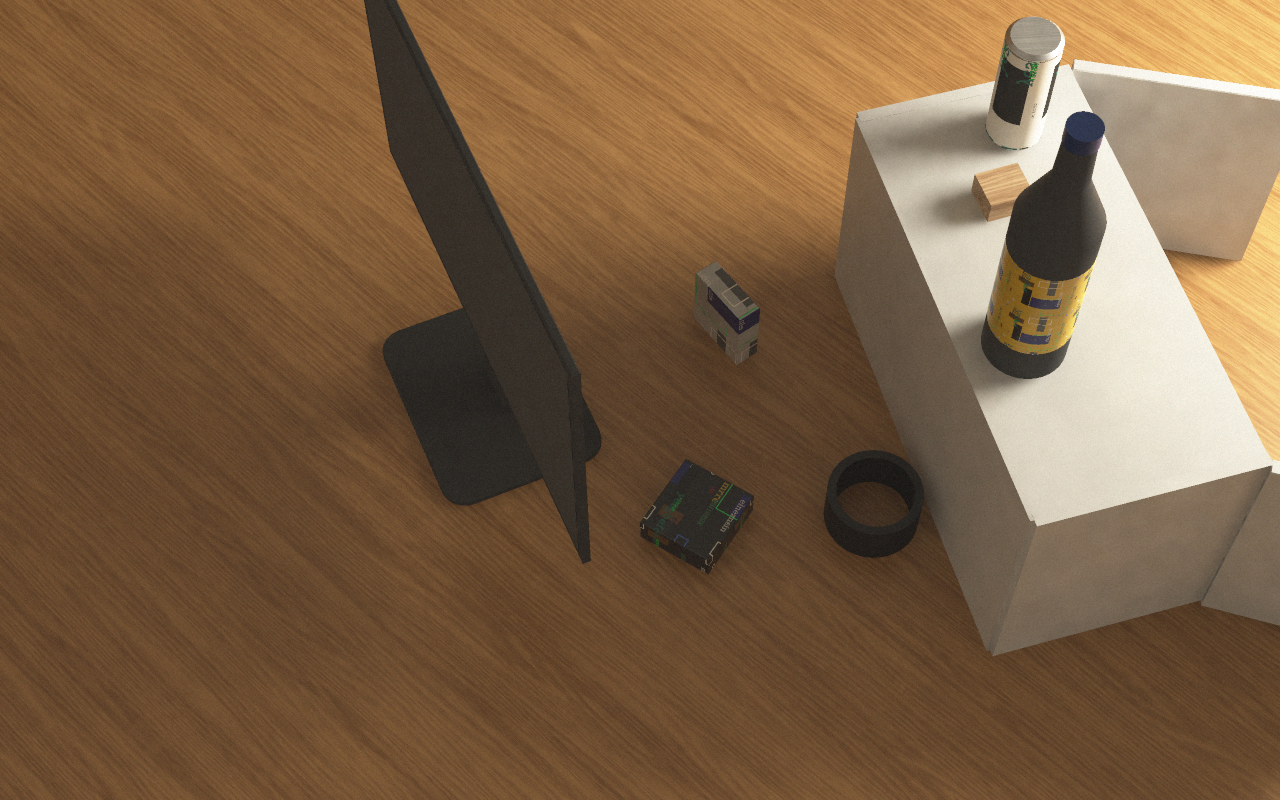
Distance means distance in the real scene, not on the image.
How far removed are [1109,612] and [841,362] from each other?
0.38 m

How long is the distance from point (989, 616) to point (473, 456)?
20.91 inches

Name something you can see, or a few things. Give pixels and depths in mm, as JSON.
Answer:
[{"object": "monitor", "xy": [496, 305], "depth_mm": 1827}, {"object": "bottle", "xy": [1047, 259], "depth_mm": 1646}]

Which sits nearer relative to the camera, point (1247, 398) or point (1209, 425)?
point (1209, 425)

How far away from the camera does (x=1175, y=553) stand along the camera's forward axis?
185.6cm

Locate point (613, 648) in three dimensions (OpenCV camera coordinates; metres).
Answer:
(-0.025, 0.236, 1.949)

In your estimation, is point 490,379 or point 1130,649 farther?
point 490,379

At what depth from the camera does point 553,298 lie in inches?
85.01

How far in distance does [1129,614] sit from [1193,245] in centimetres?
44.4

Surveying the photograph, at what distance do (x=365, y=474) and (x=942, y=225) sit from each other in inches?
24.50

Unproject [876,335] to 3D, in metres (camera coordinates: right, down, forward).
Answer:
(0.238, -0.065, 2.064)

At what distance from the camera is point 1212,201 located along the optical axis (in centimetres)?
210.4

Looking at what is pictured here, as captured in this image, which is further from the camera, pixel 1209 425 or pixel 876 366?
pixel 876 366

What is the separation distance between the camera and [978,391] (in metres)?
1.79

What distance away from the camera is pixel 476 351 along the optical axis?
83.19 inches

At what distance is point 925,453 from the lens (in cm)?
199.0

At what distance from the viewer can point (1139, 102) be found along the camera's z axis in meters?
2.00

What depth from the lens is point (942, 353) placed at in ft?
6.09
